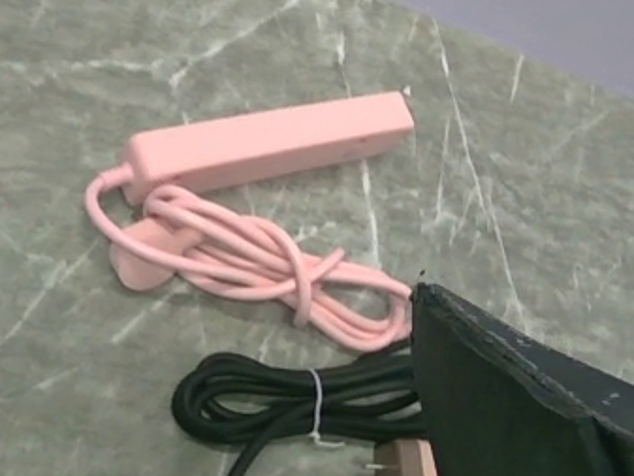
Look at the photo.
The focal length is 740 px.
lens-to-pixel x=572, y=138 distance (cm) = 65
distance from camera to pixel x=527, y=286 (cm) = 54
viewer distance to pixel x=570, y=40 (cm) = 66
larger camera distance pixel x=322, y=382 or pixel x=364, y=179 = pixel x=364, y=179
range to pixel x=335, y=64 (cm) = 55
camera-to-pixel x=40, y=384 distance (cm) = 35
